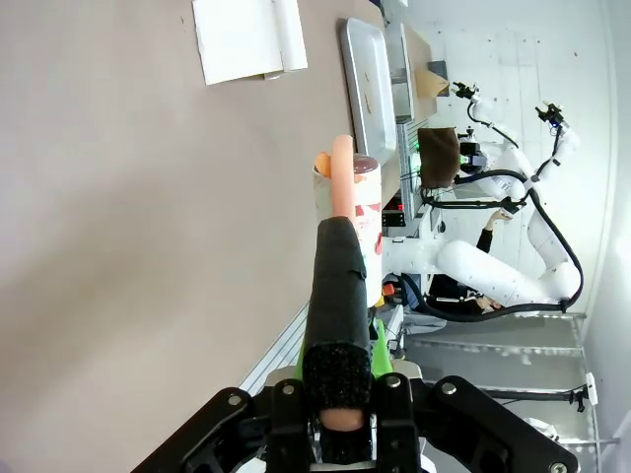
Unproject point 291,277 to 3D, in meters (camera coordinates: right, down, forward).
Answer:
(-0.047, 0.034, 0.530)

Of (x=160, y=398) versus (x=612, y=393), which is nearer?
(x=160, y=398)

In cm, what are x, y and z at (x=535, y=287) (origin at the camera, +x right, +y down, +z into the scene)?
(62.5, 9.5, 91.7)

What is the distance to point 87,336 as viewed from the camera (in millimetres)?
234

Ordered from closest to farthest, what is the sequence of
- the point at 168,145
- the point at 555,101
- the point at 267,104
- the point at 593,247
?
the point at 168,145 < the point at 267,104 < the point at 555,101 < the point at 593,247

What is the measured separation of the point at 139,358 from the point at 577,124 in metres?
4.555

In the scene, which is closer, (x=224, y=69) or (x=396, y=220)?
(x=224, y=69)

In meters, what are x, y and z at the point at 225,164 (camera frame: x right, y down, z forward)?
(-0.109, -0.102, 0.379)

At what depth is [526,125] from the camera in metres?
3.517

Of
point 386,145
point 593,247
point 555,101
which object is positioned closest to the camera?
point 386,145

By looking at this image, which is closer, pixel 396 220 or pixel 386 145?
pixel 386 145

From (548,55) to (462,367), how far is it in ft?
12.334

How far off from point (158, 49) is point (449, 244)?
915mm

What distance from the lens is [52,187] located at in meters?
0.202

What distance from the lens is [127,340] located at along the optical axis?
27.1 centimetres

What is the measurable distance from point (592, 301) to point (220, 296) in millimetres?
5203

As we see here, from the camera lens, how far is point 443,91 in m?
2.149

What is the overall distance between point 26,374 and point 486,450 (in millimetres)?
277

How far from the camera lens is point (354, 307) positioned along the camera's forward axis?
0.124 metres

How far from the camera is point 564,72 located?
301.0 centimetres

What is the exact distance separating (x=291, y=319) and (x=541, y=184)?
1.017m

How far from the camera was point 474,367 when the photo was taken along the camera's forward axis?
12.280 feet

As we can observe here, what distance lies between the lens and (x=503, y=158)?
104.8cm
